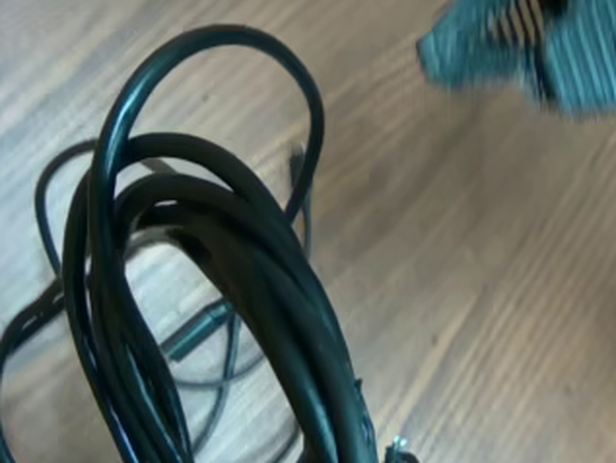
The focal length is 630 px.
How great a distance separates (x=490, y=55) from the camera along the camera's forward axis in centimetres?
22.6

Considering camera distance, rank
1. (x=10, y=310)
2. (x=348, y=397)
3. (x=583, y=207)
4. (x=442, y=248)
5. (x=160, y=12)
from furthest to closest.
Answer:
(x=583, y=207) → (x=442, y=248) → (x=160, y=12) → (x=10, y=310) → (x=348, y=397)

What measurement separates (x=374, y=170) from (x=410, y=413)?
0.156 metres

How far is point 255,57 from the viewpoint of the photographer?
40.0 cm

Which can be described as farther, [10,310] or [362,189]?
[362,189]

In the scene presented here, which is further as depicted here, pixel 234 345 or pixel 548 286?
pixel 548 286

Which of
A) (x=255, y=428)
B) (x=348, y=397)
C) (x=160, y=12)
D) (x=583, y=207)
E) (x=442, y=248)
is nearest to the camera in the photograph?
(x=348, y=397)

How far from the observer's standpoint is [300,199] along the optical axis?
390 millimetres

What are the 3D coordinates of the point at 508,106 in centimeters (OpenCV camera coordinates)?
(14.8, -9.2, 45.7)

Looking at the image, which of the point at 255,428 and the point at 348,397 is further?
the point at 255,428

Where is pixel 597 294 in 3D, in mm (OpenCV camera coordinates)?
(216, 47, 450)

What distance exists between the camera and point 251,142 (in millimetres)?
388

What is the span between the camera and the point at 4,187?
340 mm

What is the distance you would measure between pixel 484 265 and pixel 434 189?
0.063 m

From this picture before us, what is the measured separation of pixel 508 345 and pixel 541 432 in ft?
0.210

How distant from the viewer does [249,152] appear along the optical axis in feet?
1.267

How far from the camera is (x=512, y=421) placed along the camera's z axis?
0.407m

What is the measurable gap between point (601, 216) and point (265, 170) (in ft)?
0.865

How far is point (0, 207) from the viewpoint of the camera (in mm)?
338

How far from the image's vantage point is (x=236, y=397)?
0.354m

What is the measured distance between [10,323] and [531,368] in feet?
1.045

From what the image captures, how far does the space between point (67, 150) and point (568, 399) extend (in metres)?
0.357

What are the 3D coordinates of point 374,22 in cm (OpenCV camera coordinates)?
(4.6, -14.2, 43.4)
